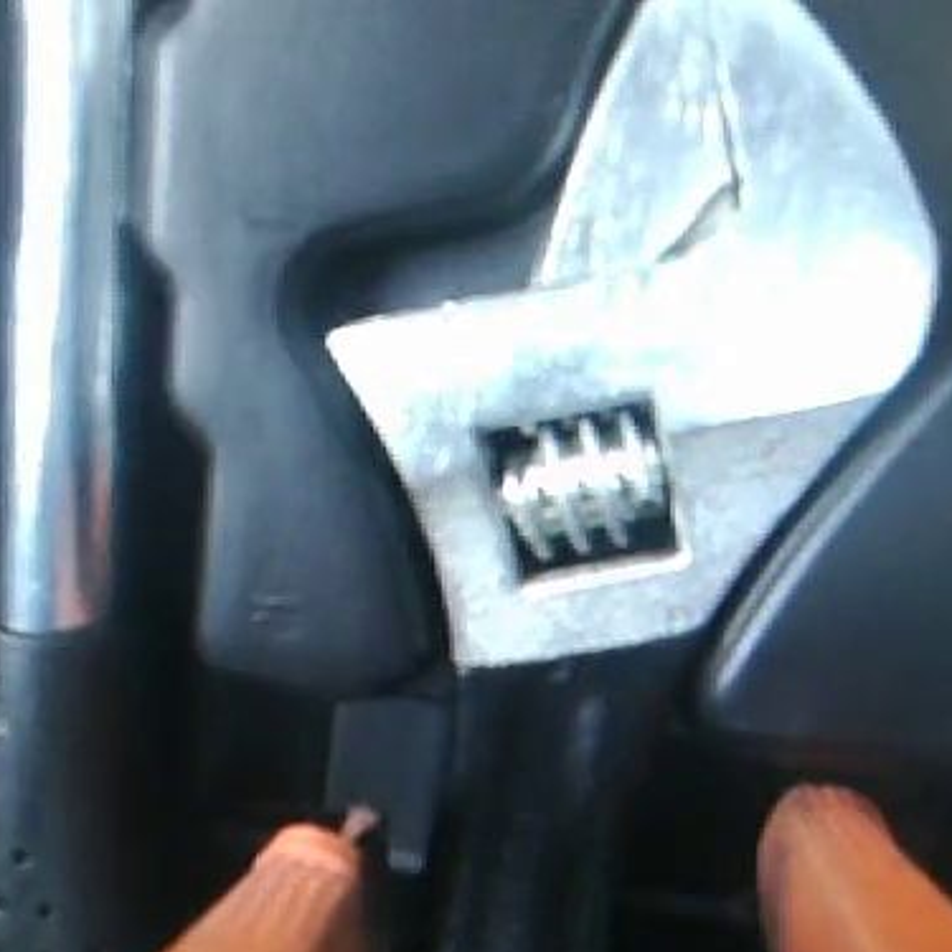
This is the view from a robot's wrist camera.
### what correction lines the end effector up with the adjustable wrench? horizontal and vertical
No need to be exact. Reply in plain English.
0 cm to the right and 4 cm up, then it's aligned.

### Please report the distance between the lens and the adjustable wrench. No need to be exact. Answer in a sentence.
The adjustable wrench sits about 11 cm away.

